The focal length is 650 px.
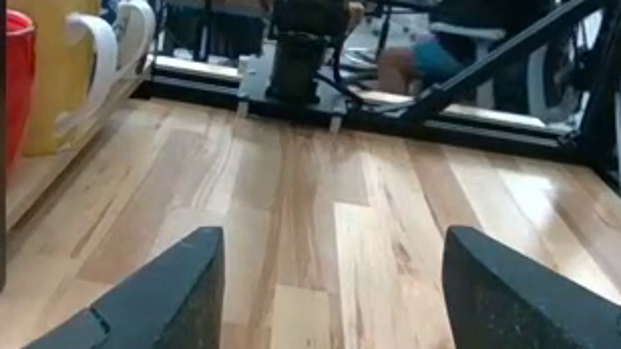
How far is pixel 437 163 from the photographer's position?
0.712 m

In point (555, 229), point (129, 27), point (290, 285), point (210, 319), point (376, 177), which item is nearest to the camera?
point (210, 319)

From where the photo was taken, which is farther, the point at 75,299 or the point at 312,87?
the point at 312,87

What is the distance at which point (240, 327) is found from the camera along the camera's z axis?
390 mm

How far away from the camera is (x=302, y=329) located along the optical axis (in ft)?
1.315

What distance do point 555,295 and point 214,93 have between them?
27.43 inches

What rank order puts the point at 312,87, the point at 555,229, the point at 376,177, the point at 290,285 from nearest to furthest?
the point at 290,285 → the point at 555,229 → the point at 376,177 → the point at 312,87

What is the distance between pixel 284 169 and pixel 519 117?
0.383m

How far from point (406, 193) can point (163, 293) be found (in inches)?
21.80

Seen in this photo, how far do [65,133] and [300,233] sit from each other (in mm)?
191

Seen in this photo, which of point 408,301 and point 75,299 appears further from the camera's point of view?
point 408,301

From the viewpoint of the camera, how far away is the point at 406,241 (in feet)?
1.738

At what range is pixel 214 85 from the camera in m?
0.778

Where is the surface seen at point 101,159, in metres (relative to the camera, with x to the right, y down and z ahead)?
(-0.187, -0.014, 0.573)

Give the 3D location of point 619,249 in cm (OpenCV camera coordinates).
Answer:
(27.3, 6.6, 58.9)

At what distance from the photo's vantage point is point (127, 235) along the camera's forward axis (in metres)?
0.462

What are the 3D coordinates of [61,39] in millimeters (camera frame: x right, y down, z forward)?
(-162, -88, 413)

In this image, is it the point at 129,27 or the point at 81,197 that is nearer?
the point at 81,197

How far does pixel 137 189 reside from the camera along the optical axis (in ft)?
1.743

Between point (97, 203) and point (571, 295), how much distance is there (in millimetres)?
460

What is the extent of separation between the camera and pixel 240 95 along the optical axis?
741 mm

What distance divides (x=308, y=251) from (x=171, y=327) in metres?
0.420

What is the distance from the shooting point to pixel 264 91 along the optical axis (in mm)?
756
